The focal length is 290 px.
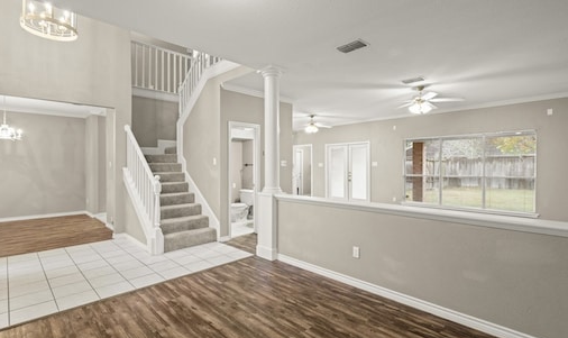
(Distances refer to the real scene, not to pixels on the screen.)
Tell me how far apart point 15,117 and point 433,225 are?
8.73 meters

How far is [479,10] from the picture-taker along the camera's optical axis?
261 centimetres

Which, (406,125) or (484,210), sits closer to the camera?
(484,210)

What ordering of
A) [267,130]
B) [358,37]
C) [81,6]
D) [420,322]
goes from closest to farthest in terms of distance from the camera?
[81,6]
[420,322]
[358,37]
[267,130]

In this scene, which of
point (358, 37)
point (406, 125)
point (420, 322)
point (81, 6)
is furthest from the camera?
point (406, 125)

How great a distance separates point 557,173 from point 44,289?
27.7 feet

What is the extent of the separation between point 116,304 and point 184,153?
3512mm

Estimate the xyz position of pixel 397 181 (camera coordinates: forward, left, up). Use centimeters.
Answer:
(822, -312, -33)

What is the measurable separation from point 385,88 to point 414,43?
200 cm

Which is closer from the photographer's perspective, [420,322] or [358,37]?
[420,322]

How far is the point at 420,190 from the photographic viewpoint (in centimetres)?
793

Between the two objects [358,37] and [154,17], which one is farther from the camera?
[358,37]

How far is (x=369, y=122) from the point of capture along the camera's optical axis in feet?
28.9

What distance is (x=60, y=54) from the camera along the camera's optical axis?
435 cm

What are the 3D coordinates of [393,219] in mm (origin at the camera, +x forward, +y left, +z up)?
(3015, -1096, -508)

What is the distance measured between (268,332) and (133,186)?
3.54 meters

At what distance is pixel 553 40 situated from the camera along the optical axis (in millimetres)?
3292

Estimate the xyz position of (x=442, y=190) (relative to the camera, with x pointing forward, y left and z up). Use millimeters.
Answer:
(7488, -3928, -517)

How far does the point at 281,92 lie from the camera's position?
18.3 feet

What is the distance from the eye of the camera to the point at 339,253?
11.4 feet

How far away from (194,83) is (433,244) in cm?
483

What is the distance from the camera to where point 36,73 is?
4128 mm

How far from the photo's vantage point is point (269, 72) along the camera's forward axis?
4023 mm
